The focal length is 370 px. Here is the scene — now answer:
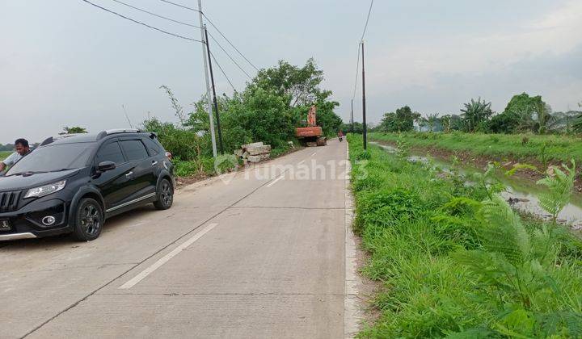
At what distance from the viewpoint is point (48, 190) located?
5.76m

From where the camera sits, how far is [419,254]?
4320 mm

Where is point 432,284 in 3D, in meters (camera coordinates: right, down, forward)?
(1.35, 1.09, 3.54)

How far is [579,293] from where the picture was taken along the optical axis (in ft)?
10.3

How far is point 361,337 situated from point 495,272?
135 centimetres

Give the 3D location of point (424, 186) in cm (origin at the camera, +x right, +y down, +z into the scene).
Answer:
(340, 42, 948)

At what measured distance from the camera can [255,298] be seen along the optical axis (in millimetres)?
3783

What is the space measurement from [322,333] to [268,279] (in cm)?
126

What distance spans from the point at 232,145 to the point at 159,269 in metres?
18.2

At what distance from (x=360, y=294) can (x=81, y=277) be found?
338cm

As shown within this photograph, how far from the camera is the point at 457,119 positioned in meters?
45.7

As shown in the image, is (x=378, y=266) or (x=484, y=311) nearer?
(x=484, y=311)

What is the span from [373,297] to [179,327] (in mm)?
1855

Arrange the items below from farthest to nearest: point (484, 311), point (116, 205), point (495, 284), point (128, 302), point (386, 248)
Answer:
point (116, 205)
point (386, 248)
point (128, 302)
point (484, 311)
point (495, 284)

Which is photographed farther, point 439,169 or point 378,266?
point 439,169

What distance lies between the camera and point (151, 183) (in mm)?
8148

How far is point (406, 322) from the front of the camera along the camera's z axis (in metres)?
2.81

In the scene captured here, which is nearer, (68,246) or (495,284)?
(495,284)

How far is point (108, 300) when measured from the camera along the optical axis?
387cm

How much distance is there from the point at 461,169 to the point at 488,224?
20.3 meters

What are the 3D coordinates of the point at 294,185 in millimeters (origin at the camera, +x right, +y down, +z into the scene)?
(114, 494, 11672)

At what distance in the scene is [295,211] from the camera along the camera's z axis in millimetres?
7805

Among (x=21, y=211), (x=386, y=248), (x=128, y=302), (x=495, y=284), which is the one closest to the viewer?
(x=495, y=284)
